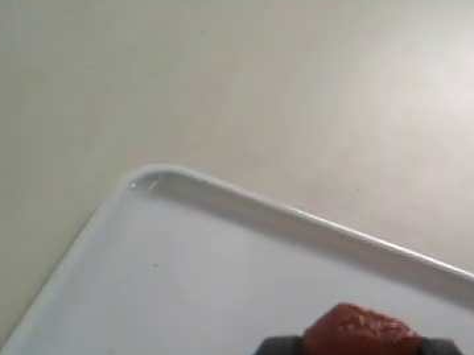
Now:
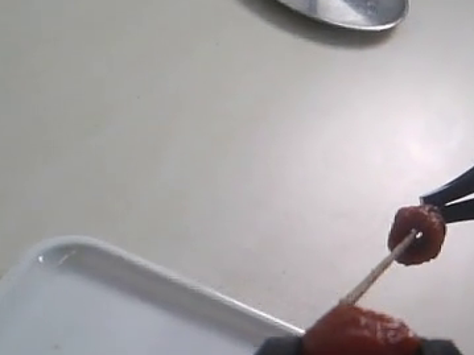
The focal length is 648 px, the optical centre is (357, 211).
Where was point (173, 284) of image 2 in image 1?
[255, 204]
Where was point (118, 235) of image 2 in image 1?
[198, 162]
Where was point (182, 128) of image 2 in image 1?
[247, 58]
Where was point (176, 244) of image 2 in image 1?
[253, 168]
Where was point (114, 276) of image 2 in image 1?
[200, 199]
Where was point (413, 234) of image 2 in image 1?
moved
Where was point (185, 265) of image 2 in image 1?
[264, 187]
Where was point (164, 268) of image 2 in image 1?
[245, 189]
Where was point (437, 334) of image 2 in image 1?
out of view
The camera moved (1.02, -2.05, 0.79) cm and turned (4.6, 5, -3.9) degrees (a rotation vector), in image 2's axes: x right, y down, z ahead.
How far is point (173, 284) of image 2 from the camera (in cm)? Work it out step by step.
Match in image 1: (255, 204)
Lens distortion: small
Corrected for the turn = (255, 204) rotated by (-4.6, -5, 3.9) degrees = (195, 247)
Disparity in y = 247 - 284 = -37 px
Pixels from centre = 247 - 211 = 36 px
Depth = (focal length * move down - pixels from centre * move ahead) / disparity = (648 * (-2.05) - 36 * 0.79) / (-37) = (-1328.4 - 28.44) / (-37) = -1356.84 / (-37) = 36.7 cm
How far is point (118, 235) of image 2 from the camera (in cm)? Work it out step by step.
Match in image 1: (198, 162)
Lens distortion: small
Corrected for the turn = (198, 162) rotated by (-4.6, -5, 3.9) degrees = (139, 201)
Disparity in y = 201 - 235 = -34 px
Pixels from centre = 201 - 211 = -10 px
Depth = (focal length * move down - pixels from centre * move ahead) / disparity = (648 * (-2.05) - (-10) * 0.79) / (-34) = (-1328.4 - (-7.9)) / (-34) = -1320.5 / (-34) = 38.8 cm
